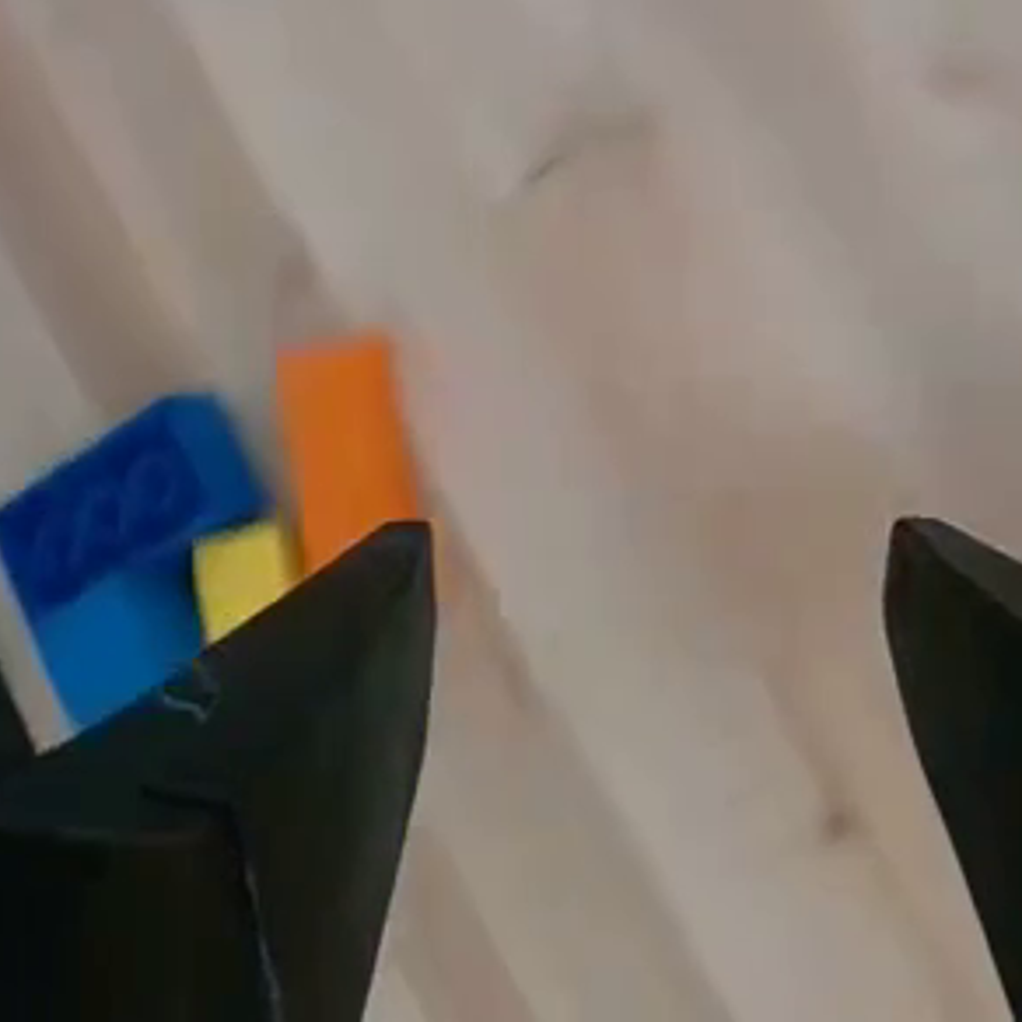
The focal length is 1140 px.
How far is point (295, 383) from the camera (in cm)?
26.4
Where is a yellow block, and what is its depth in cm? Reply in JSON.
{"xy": [246, 572], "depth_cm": 26.6}
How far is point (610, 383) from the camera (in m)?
0.253
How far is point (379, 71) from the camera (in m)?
0.272
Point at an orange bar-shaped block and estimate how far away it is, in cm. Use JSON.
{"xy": [355, 491], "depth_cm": 25.9}
